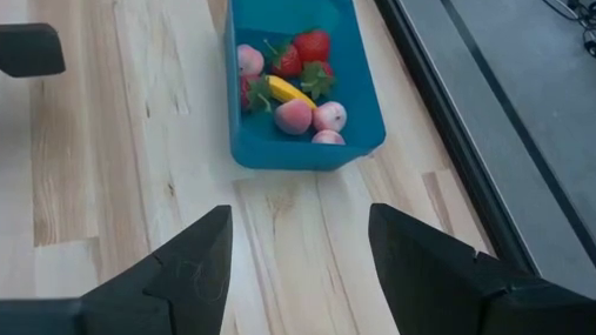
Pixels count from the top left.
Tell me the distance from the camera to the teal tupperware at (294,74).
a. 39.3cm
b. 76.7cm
a.
